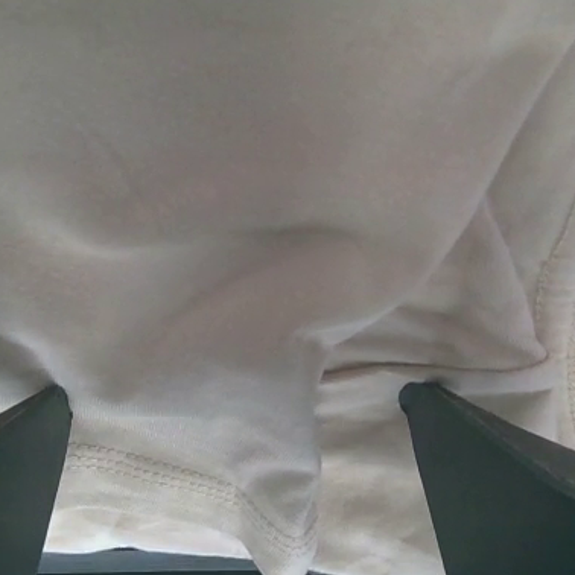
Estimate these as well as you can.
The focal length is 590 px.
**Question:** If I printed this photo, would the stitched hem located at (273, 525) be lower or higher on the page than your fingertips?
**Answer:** lower

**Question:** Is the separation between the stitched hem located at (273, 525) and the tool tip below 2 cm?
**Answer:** nope

